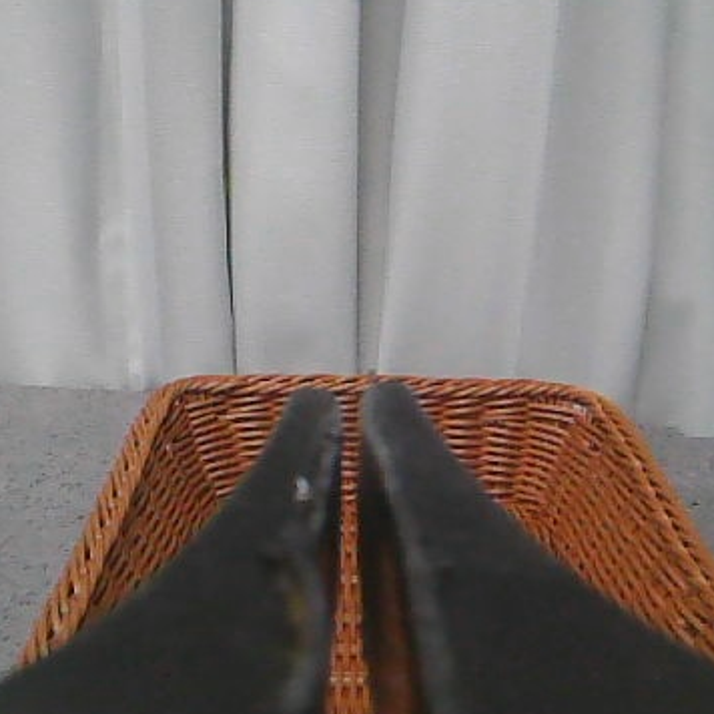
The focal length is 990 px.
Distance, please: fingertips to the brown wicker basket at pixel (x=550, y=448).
428 millimeters

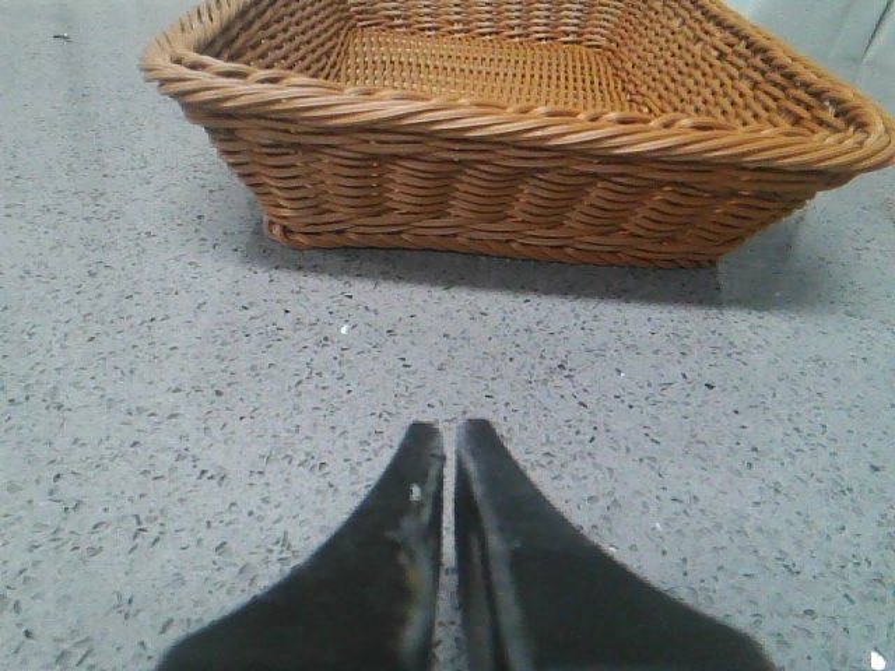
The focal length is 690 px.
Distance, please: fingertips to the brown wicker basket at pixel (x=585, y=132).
124 millimeters

